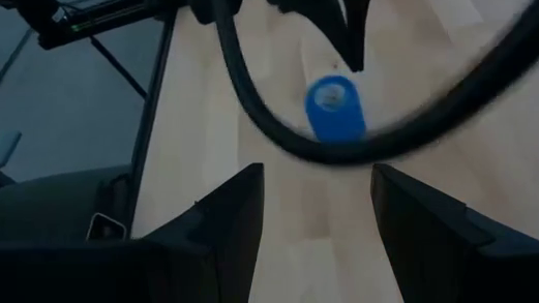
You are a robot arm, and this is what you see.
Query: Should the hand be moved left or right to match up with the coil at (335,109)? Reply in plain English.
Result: The lateral correction needed for the coil at (335,109) is to the right.
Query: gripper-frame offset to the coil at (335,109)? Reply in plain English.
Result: The fingertips will meet the coil at (335,109) after a gripper-frame move of 3.4 centimeters right, 4.0 centimeters down and 18.4 centimeters forward.
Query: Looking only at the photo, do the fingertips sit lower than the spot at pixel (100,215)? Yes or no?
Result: No.
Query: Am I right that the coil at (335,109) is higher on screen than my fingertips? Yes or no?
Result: Yes.
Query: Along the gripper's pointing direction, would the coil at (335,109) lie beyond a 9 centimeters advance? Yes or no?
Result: yes
